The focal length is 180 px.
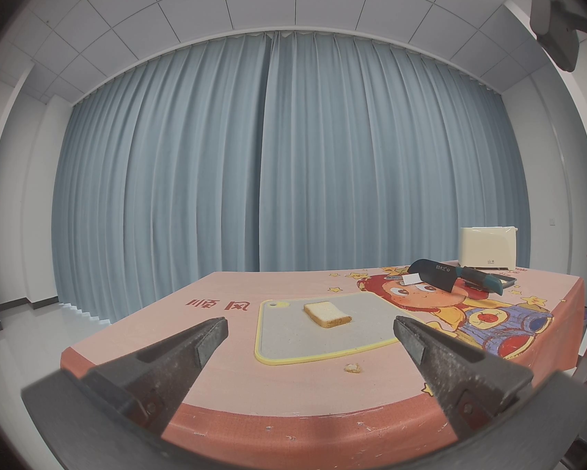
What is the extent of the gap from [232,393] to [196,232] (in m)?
1.237

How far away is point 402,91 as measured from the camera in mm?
1161

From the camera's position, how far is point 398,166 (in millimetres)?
1165

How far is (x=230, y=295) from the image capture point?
424 mm

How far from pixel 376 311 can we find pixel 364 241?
3.108 feet

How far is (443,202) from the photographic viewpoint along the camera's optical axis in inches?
46.43

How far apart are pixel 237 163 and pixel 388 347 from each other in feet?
4.159

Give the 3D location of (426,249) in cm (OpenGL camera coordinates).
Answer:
(103.5, -11.3, -119.5)

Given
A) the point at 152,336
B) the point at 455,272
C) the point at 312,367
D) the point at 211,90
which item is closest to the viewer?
the point at 312,367

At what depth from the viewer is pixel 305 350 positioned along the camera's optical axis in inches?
8.09

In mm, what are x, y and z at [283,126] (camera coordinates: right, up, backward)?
(-78, 781, -1174)

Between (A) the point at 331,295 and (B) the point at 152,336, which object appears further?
(A) the point at 331,295

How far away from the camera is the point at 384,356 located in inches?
6.98

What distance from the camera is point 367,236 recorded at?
3.862 ft

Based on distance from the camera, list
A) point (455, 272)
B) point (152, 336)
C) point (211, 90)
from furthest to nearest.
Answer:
point (211, 90) > point (455, 272) > point (152, 336)

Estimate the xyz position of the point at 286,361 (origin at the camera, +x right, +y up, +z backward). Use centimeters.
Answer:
(-1.0, -14.9, -18.5)

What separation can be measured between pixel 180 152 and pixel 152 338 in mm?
1399

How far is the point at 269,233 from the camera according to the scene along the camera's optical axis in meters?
1.164

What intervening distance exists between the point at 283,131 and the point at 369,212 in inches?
32.81

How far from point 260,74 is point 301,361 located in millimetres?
1784

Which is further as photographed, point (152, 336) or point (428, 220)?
point (428, 220)

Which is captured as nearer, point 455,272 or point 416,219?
point 455,272

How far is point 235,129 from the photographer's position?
1167 mm
